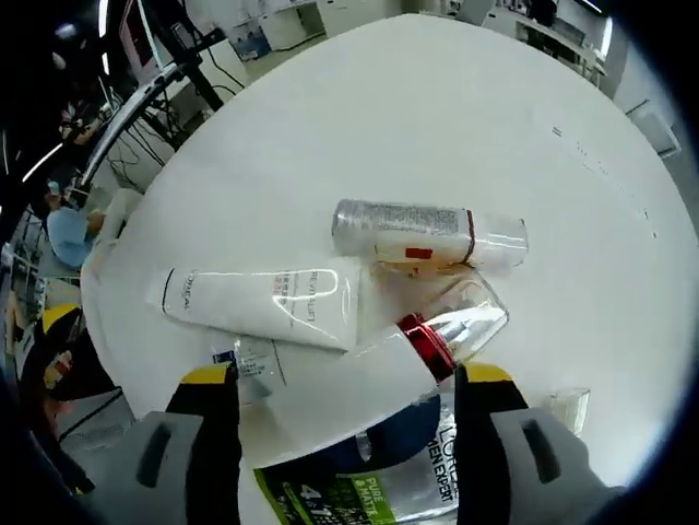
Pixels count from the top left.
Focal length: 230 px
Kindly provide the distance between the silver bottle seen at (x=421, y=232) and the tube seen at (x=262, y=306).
0.106 metres
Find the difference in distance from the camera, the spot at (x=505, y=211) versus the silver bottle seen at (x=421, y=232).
0.022 metres
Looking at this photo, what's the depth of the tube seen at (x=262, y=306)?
0.139 metres
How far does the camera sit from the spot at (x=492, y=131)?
0.171 metres
